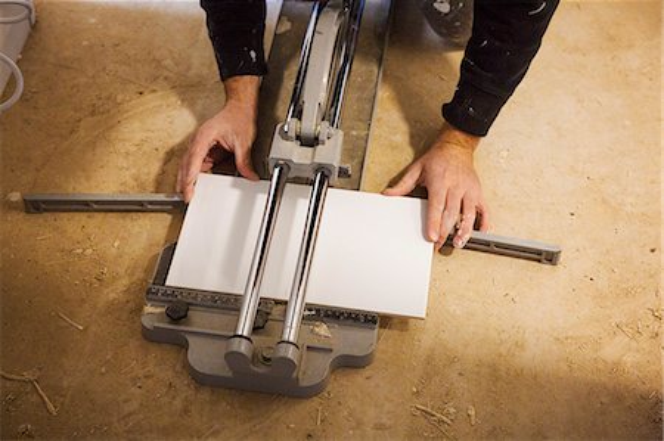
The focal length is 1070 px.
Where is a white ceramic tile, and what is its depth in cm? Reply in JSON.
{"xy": [341, 260], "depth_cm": 174.8}
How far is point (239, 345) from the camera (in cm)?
151.1
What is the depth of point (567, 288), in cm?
180.2
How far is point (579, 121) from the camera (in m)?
2.010
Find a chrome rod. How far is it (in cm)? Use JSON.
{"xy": [261, 252], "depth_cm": 160.3}
